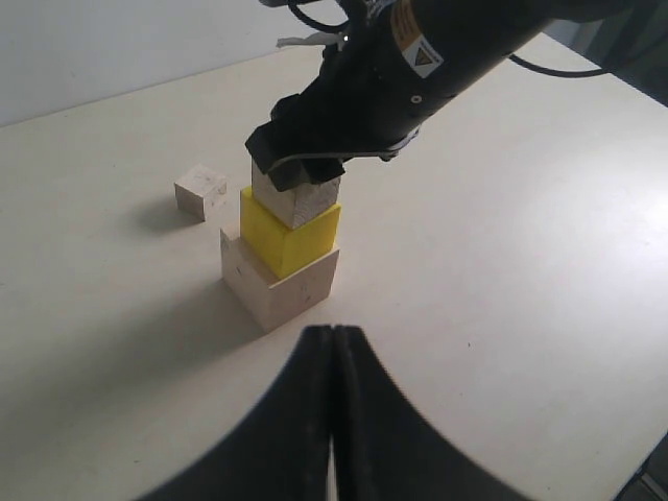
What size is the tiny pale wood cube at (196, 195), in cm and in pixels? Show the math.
Real size ≈ 5.3 cm
Endpoints: (188, 212), (210, 169)
Apparent size = √((210 - 188)² + (212 - 169)²) = 48 px
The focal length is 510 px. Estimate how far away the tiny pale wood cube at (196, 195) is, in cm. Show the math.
Distance from the camera = focal length × real size / apparent size = 510 × 5.3 / 48 = 56.3 cm
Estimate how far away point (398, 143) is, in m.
0.334
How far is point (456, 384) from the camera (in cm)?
47.9
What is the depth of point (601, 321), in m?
0.546
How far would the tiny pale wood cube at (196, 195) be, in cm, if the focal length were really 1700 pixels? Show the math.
Distance from the camera = focal length × real size / apparent size = 1700 × 5.3 / 48 = 187.7 cm
